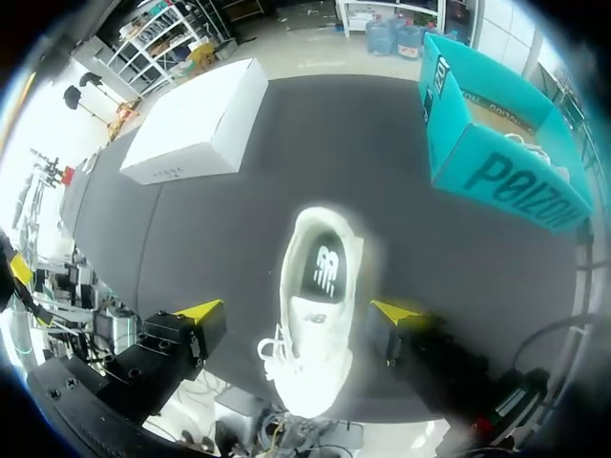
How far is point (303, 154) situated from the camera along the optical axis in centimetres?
34.2

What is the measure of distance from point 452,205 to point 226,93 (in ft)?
1.505

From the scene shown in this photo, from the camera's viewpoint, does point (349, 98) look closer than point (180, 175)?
Yes

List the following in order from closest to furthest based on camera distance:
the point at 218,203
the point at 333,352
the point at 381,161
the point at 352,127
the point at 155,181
the point at 333,352 < the point at 381,161 < the point at 352,127 < the point at 218,203 < the point at 155,181

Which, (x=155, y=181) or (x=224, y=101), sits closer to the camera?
(x=224, y=101)

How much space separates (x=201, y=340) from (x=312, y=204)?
10.41 inches

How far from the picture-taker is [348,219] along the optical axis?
0.967ft

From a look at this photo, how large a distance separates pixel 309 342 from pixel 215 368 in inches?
9.73

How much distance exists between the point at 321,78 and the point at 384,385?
0.633m

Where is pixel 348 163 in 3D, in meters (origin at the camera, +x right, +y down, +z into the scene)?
(0.082, -0.112, 0.315)

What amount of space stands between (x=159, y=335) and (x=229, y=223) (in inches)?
11.78

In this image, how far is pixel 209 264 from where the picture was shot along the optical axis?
1.115 ft

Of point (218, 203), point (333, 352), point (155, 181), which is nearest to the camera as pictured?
point (333, 352)

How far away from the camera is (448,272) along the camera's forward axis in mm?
236

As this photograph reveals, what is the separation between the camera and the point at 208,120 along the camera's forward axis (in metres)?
0.298

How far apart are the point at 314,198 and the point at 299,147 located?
10.9cm

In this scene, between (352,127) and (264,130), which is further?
(264,130)

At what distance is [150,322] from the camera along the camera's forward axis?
0.065 metres

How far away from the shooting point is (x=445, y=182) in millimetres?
246

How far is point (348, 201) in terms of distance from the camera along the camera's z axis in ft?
0.987

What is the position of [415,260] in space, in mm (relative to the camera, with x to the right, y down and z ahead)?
(169, 43, 255)

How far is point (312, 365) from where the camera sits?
0.607 feet

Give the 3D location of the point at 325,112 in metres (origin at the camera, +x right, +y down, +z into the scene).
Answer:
(0.052, -0.240, 0.354)
